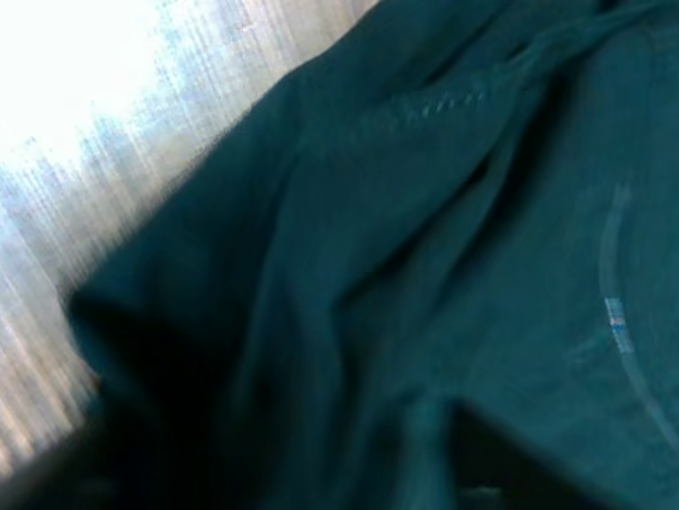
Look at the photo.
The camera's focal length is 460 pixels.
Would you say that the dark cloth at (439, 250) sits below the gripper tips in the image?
no
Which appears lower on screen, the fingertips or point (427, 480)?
point (427, 480)
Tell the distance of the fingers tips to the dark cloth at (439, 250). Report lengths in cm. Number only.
8.2
